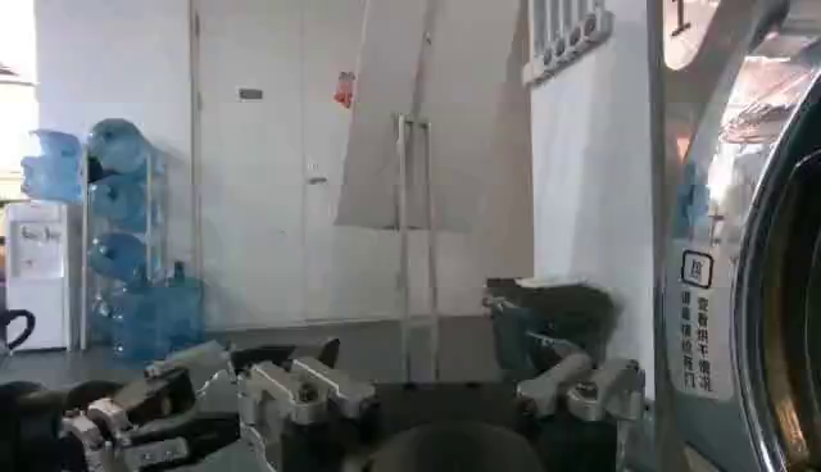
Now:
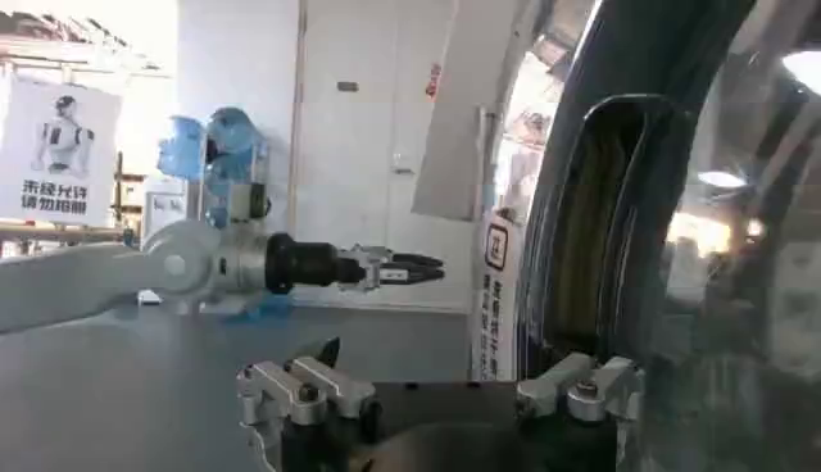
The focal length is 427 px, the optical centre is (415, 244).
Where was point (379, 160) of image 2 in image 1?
[291, 170]
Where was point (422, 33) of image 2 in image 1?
[327, 39]
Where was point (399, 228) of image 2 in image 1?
[319, 242]
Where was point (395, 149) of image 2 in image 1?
[307, 158]
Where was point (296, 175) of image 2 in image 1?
[200, 190]
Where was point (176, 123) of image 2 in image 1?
[45, 139]
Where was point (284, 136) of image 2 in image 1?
[182, 149]
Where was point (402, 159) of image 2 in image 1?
[316, 168]
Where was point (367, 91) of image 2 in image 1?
[272, 99]
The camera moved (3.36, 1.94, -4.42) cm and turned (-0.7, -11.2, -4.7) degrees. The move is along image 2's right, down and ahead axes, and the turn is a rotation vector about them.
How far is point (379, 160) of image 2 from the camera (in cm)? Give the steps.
Match in image 1: (291, 170)
Lens distortion: small
Without the rotation = (291, 170) rotated by (0.7, 11.2, 4.7) degrees = (384, 161)
Disparity in x = 384 - 379 = 5 px, too small to triangulate
Depth by eye ≈ 304.0 cm
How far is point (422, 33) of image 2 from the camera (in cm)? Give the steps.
Match in image 1: (327, 39)
Lens distortion: small
Without the rotation = (327, 39) rotated by (0.7, 11.2, 4.7) degrees = (428, 33)
Disparity in x = 428 - 422 = 6 px, too small to triangulate
Depth by eye ≈ 303.3 cm
